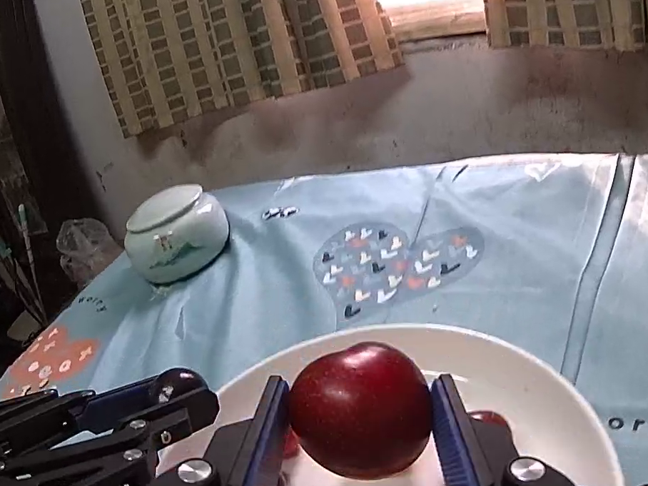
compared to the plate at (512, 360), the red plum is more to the left in this shot.
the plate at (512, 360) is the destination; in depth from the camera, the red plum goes farther
